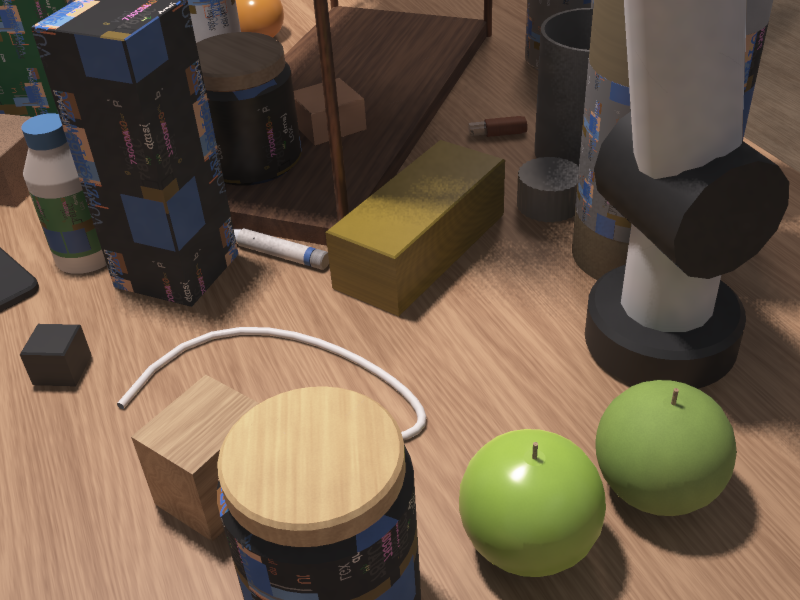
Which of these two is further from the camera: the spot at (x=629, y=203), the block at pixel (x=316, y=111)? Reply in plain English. The block at pixel (x=316, y=111) is more distant.
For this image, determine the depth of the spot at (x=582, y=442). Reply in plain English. I'd say 548 mm.
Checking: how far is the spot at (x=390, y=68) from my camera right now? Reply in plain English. Estimated at 909 mm.
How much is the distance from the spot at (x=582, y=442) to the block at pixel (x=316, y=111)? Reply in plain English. Roughly 384 mm in a straight line.
